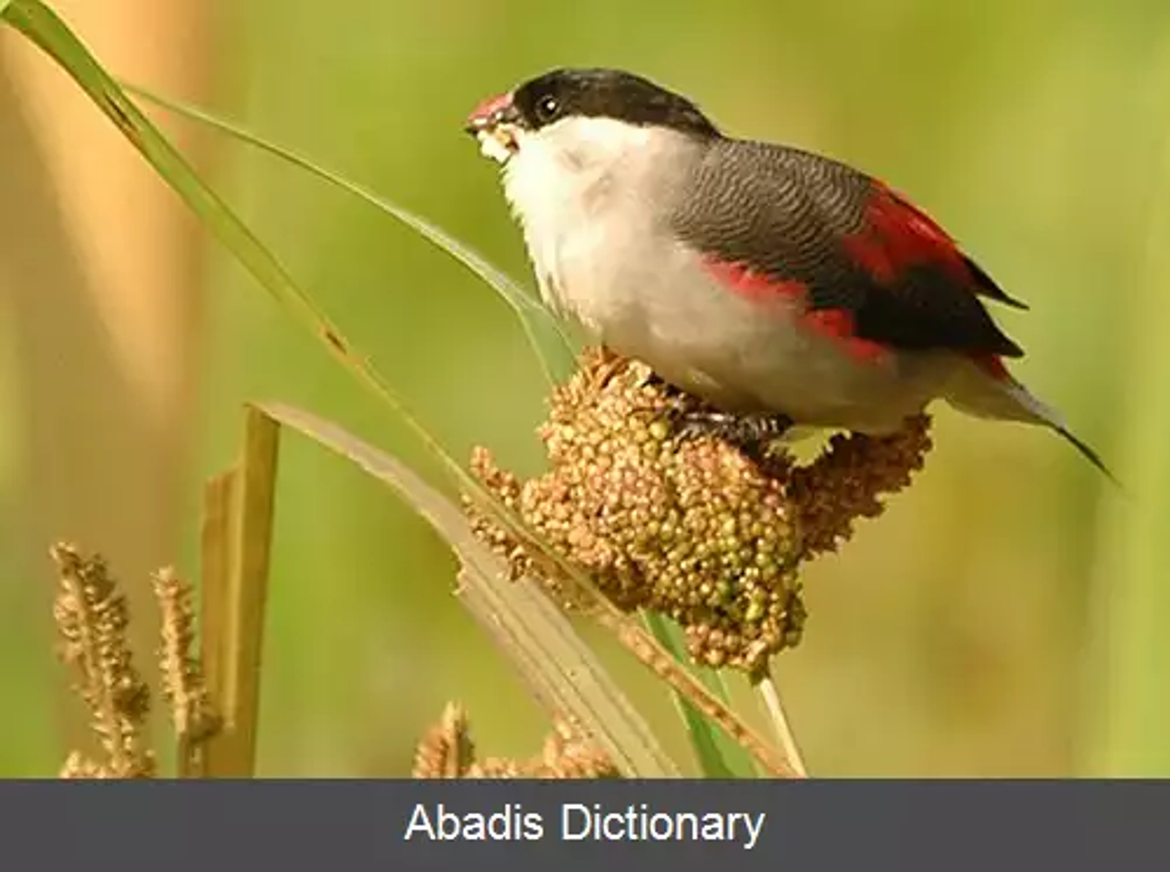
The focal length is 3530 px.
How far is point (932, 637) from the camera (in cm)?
68.8
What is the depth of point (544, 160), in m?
0.519
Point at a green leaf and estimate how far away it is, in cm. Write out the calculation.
Position in the image: (555, 370)
Edge pixels: (129, 85), (752, 772)
Apparent size = √((752 − 129)² + (772 − 85)²) = 927 px
Real size ≈ 13.1 cm
Depth = focal length × real size / apparent size = 3530 × 13.1 / 927 = 49.9 cm
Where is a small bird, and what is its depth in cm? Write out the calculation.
Position in the image: (747, 265)
Edge pixels: (466, 125), (1107, 471)
Apparent size = √((1107 − 466)² + (471 − 125)²) = 728 px
Real size ≈ 10.7 cm
Depth = focal length × real size / apparent size = 3530 × 10.7 / 728 = 51.9 cm
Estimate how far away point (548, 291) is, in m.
0.514
